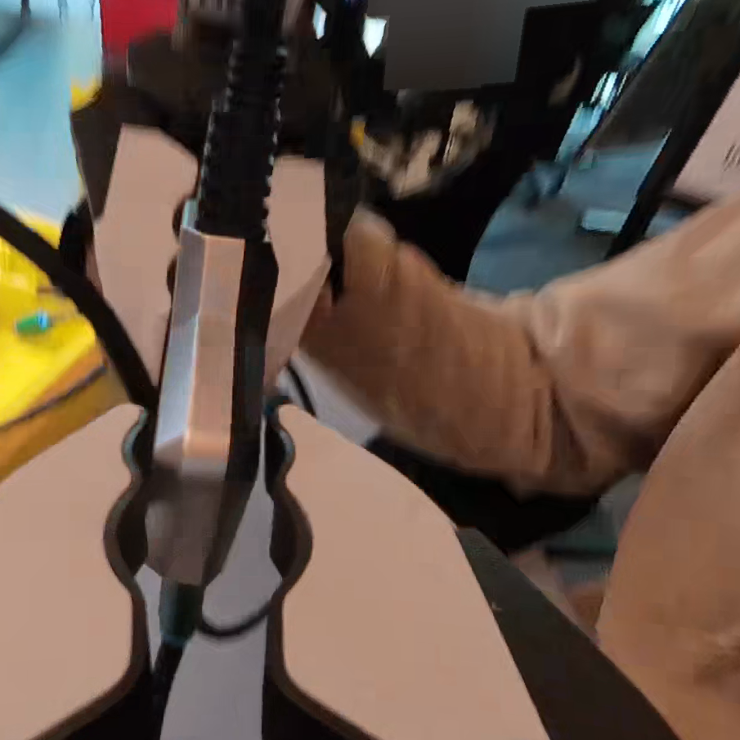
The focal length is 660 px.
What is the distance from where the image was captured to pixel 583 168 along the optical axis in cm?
425.4

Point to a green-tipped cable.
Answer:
[34, 325]

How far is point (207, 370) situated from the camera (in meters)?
0.109

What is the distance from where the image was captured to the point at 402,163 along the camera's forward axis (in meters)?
1.064

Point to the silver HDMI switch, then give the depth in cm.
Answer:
(195, 396), 10.6 cm

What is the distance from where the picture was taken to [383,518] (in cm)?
9.7

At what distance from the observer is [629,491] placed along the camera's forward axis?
2.030 feet

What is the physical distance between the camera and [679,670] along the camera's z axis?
36.8 centimetres

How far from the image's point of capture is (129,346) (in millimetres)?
160

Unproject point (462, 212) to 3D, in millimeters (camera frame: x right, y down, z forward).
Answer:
(126, -238, 1163)

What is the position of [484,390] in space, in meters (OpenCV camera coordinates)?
(0.060, 0.016, 0.415)

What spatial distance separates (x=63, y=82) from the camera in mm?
1094
